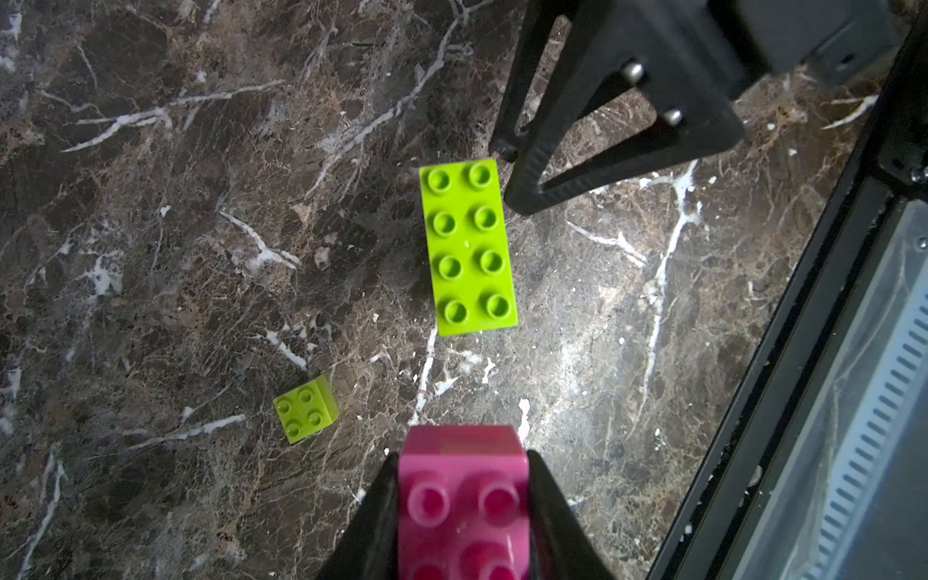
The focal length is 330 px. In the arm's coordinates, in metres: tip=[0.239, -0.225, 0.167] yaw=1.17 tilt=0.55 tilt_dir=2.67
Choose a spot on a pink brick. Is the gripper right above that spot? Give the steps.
Pink brick: at (462, 464)
Spot straight below the gripper: (456, 465)
Gap right in the image ≈ 0.001 m
Gap up in the image ≈ 0.007 m
Image right, in the arm's axes = (cos(yaw), sin(yaw)) = (cos(1.17), sin(1.17)) = (0.390, 0.921)
Image up, in the arm's axes = (-sin(yaw), cos(yaw)) = (-0.921, 0.390)
Move = gap right × image right + gap up × image up = 0.001 × (0.390, 0.921) + 0.007 × (-0.921, 0.390) = (-0.006, 0.004) m
Goal = tip + move = (0.239, -0.225) + (-0.006, 0.004) = (0.233, -0.221) m
Length of the move = √((-0.006)² + 0.004²) = 0.007 m
Lined up (within 0.02 m)? 0.007 < 0.02, so yes
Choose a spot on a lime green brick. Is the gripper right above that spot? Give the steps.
Lime green brick: at (462, 200)
Spot straight below the gripper: (456, 465)
Gap right in the image ≈ 0.004 m
Gap up in the image ≈ 0.082 m
Image right, in the arm's axes = (cos(yaw), sin(yaw)) = (cos(1.17), sin(1.17)) = (0.390, 0.921)
Image up, in the arm's axes = (-sin(yaw), cos(yaw)) = (-0.921, 0.390)
Move = gap right × image right + gap up × image up = 0.004 × (0.390, 0.921) + 0.082 × (-0.921, 0.390) = (-0.074, 0.036) m
Goal = tip + move = (0.239, -0.225) + (-0.074, 0.036) = (0.165, -0.189) m
Length of the move = √((-0.074)² + 0.036²) = 0.082 m
Lined up (within 0.02 m)? 0.082 ≥ 0.02, so no
